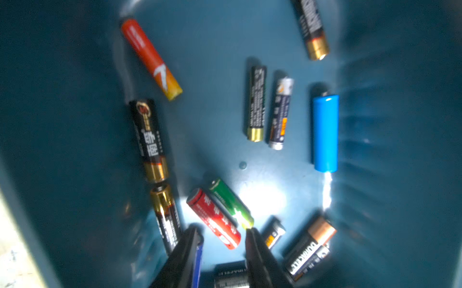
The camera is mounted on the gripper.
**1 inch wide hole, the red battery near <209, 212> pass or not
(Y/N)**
Y

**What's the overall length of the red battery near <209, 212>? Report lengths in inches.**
1.9 inches

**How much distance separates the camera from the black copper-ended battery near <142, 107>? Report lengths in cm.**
9.5 centimetres

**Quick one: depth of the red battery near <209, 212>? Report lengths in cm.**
10.8 centimetres

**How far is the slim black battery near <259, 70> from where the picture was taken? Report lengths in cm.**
9.7 centimetres

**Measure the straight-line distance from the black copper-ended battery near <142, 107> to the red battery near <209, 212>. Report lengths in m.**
0.075 metres

